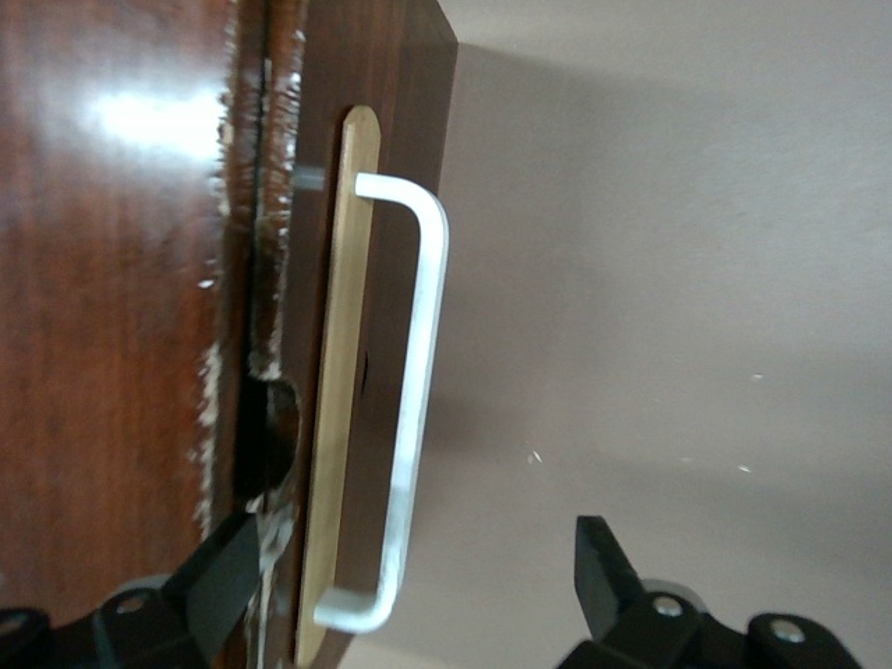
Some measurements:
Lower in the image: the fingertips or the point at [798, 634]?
the point at [798, 634]
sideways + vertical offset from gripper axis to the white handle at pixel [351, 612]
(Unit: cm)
left: 3, down: 4
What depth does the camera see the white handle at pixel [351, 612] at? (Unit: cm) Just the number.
20
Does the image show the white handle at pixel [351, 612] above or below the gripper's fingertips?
below
